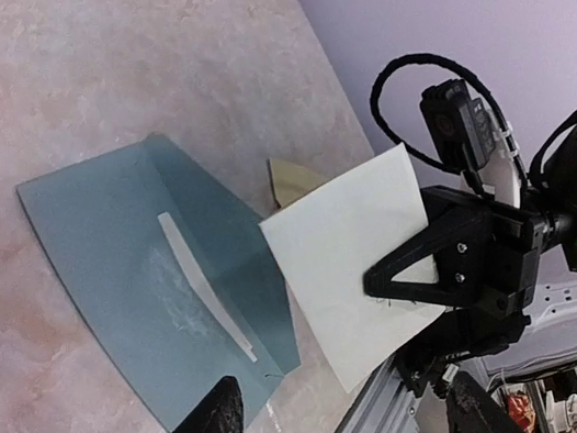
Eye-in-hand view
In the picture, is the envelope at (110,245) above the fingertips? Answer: yes
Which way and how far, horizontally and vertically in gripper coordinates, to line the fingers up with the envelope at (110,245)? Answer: left: 0.150 m / down: 0.036 m
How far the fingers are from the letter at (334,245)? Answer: about 0.100 m
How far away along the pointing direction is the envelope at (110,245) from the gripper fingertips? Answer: about 0.124 m
